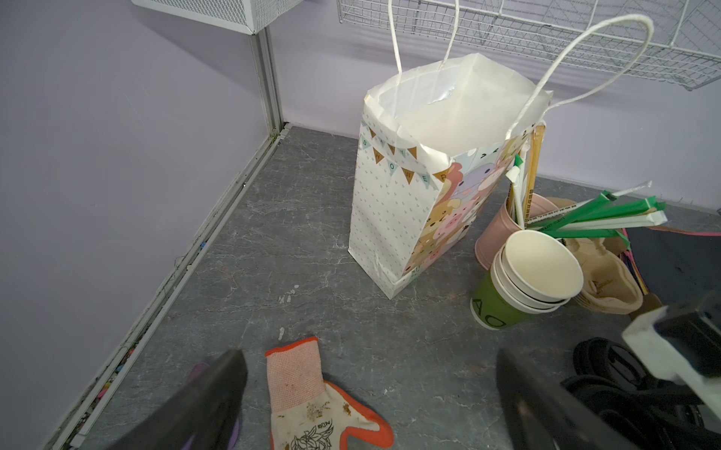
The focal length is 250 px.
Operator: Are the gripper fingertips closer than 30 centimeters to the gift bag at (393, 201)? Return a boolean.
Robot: true
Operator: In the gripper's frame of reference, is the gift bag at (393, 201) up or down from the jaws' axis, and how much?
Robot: down by 2.2 centimeters
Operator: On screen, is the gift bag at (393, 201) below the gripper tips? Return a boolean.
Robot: false
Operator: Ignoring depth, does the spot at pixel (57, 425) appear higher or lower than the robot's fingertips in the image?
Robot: lower
